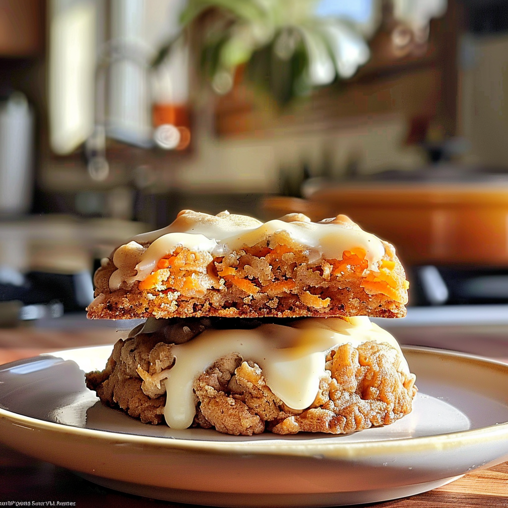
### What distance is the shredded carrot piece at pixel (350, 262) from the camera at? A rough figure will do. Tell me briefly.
Looks like 10 inches.

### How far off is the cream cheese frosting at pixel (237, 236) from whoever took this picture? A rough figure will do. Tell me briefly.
Somewhere near 10 inches.

